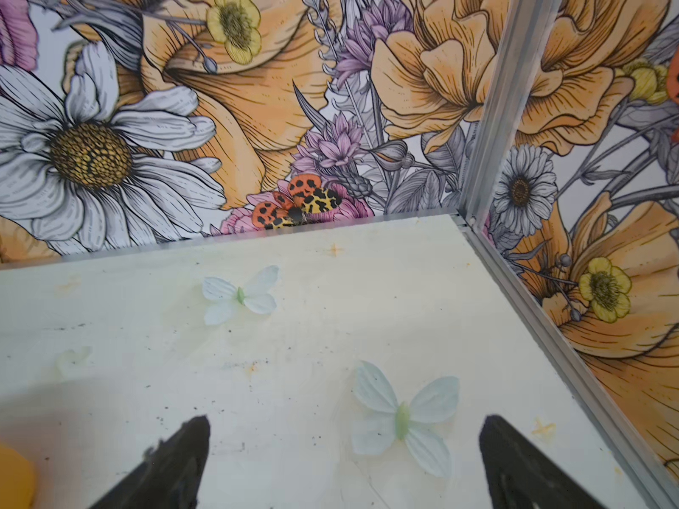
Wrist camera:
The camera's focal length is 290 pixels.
- camera-to-surface at x=586, y=25 distance (inches): 11.8
- further back: the surface at x=629, y=441 or the surface at x=179, y=119: surface at x=179, y=119
- the surface at x=501, y=308 camera range (inches): 13.3
- the surface at x=350, y=96 depth (inches): 15.9
- depth to the surface at x=552, y=483 (inches): 2.4
- the surface at x=102, y=157 camera depth (inches): 15.9
- distance from the surface at x=552, y=483 to the surface at x=350, y=96 (inches): 16.8
